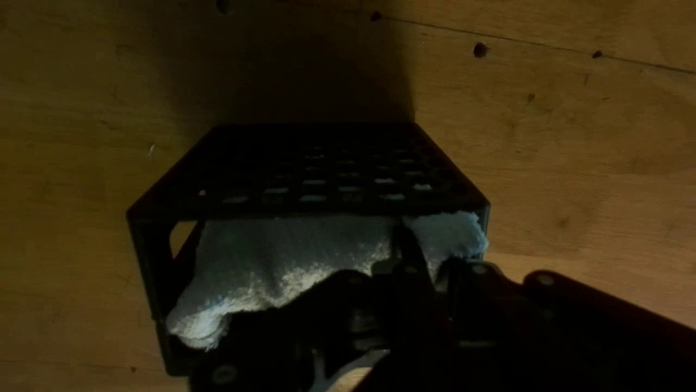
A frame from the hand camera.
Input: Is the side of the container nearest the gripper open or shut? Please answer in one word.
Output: Open
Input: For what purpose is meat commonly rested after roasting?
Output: Meat is rested after roasting so that it retains more of its juices when it is carved.
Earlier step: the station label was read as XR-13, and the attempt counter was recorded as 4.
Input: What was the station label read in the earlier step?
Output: The station label was read as XR-13.
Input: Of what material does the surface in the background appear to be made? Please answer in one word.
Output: Wood
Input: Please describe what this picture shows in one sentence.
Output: A dark mechanical gripper is positioned in front of a black, perforated basket holding a pale towel, on a dimly lit wooden surface.
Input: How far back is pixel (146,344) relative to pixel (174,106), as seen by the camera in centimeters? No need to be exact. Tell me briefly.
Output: Roughly 8 centimetres.
